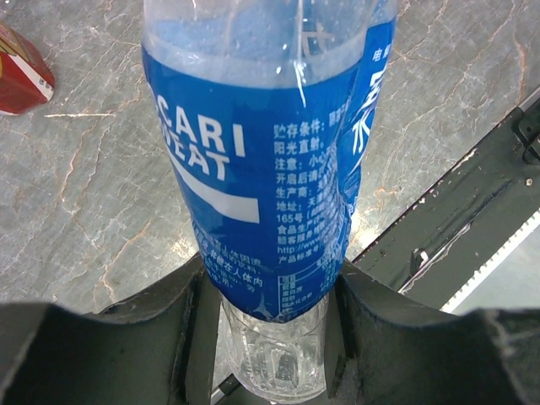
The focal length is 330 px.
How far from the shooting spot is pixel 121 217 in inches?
13.57

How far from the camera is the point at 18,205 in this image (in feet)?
1.087

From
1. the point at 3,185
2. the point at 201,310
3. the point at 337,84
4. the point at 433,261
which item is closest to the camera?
the point at 337,84

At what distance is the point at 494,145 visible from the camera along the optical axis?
15.71 inches

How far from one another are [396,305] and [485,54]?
17.36 inches

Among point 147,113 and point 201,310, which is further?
point 147,113

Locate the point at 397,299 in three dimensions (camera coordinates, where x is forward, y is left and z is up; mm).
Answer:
(85, -32, -25)

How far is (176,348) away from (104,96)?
344mm

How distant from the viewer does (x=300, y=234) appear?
0.064 m

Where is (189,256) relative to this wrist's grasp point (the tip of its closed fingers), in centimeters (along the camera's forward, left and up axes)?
(20.5, 9.0, -3.7)

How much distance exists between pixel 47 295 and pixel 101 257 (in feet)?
0.215

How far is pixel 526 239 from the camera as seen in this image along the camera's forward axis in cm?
40.6

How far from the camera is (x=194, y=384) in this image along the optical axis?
0.289 feet

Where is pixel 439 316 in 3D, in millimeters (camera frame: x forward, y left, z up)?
(69, -35, -24)

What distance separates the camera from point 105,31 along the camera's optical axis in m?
0.340

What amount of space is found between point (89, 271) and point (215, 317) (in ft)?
0.920

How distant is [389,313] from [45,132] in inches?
15.00

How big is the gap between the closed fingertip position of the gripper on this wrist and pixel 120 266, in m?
0.257

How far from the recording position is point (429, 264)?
1.273 ft

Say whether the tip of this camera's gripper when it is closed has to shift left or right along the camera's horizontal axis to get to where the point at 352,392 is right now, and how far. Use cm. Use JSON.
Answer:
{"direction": "right", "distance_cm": 2.3}

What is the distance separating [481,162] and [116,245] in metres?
0.430

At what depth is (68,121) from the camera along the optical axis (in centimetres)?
33.7

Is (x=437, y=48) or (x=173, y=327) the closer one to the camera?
(x=173, y=327)

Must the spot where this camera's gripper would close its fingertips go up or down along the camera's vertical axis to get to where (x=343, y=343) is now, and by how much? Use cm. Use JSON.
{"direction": "down", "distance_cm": 2.1}

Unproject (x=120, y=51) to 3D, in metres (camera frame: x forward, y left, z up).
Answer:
(0.342, 0.162, 0.159)

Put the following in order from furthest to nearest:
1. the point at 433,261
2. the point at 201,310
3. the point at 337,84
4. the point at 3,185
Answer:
1. the point at 433,261
2. the point at 3,185
3. the point at 201,310
4. the point at 337,84

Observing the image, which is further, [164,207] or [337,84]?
[164,207]
